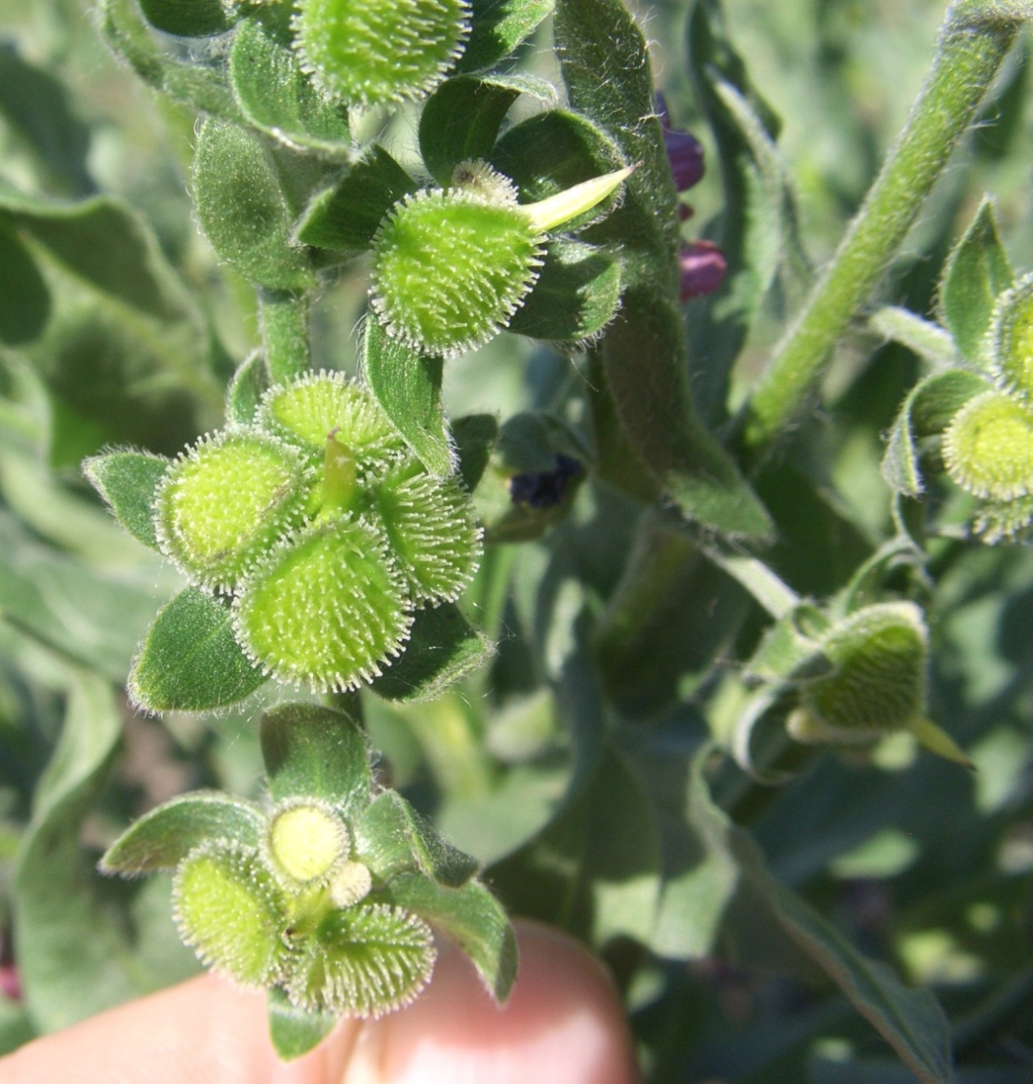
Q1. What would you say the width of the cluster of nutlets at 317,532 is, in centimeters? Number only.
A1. 1.1

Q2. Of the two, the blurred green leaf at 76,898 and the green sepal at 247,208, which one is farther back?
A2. blurred green leaf

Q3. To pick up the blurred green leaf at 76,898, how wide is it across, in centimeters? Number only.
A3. 1.0

